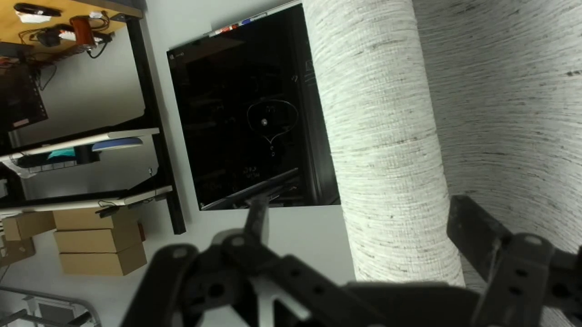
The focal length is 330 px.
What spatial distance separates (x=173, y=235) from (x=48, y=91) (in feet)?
4.861

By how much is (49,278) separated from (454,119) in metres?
3.468

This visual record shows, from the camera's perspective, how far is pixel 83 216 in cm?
186.4

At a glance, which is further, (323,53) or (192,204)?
(192,204)

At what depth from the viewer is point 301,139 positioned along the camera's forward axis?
62.22 inches

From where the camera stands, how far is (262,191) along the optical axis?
1724 mm

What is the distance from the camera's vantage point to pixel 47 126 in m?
2.493

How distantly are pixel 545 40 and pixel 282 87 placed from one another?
142.5 centimetres

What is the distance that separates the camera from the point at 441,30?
27.6cm

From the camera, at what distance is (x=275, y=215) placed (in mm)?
1713

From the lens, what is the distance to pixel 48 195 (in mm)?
2517

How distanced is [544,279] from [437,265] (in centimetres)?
10.0

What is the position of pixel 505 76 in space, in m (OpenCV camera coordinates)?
(0.149, -0.062, 0.234)

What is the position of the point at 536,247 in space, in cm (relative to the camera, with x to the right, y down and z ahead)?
(8.1, 2.8, 11.2)

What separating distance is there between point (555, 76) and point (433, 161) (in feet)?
0.284

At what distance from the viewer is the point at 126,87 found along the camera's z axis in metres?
2.050

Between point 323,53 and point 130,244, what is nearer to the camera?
point 323,53

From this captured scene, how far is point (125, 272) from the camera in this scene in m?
1.831

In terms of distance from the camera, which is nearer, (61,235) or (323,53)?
(323,53)

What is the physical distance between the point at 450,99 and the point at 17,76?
2436 millimetres

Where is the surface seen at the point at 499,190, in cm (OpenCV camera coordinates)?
(15.8, 2.0, 25.5)
